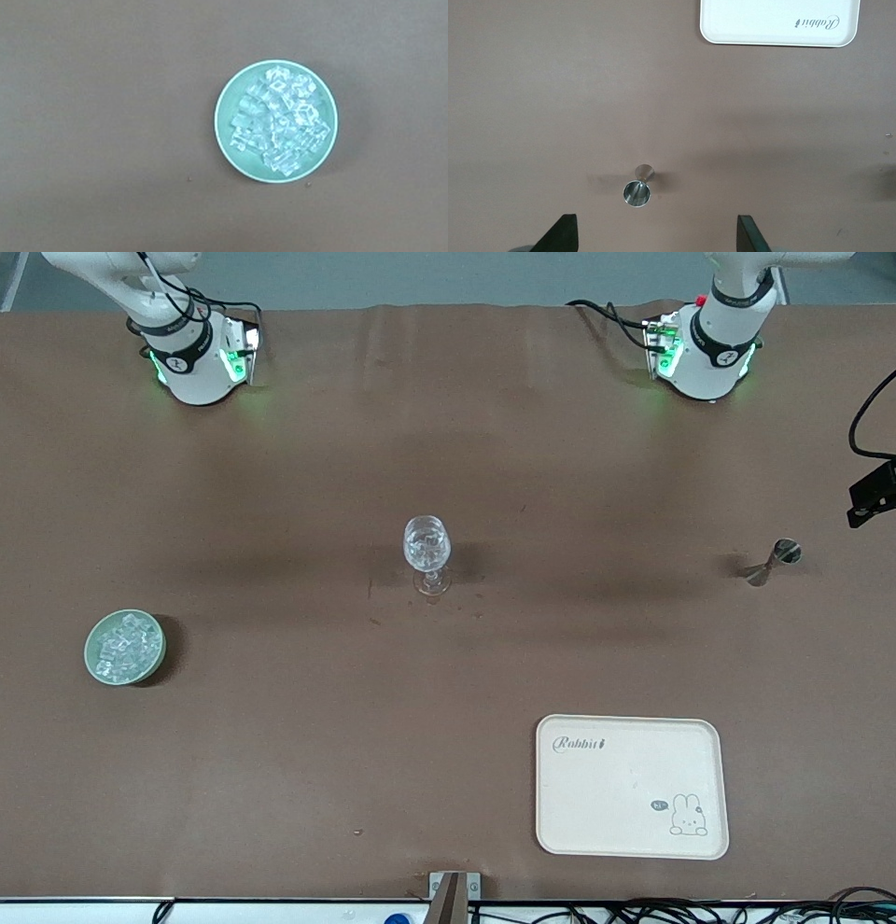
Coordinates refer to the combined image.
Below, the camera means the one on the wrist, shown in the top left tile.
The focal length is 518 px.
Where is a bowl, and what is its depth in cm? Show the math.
Pixel: (228, 135)
Edge pixels: (214, 122), (339, 122)
Apparent size = 339 - 214 = 125 px
Real size ≈ 13.8 cm
Depth = focal length * real size / apparent size = 518 * 13.8 / 125 = 57.2 cm
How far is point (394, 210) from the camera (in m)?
0.63
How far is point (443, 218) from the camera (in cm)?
63.2
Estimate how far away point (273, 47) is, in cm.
60.5
